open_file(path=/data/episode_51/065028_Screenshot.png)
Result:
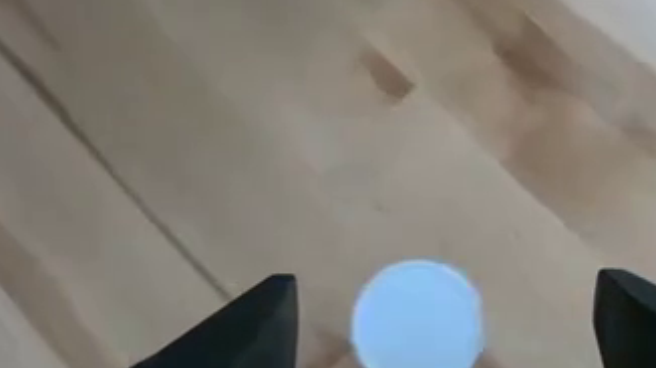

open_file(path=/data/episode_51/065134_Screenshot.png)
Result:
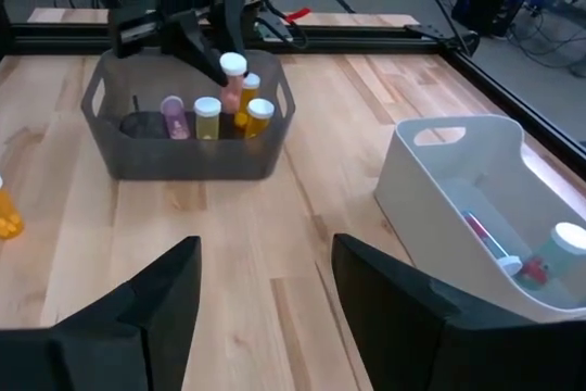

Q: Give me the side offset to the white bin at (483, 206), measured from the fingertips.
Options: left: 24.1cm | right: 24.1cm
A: right: 24.1cm
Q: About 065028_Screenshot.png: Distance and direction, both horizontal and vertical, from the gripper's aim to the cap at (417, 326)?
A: Left: 0.7cm, down: 1.4cm.
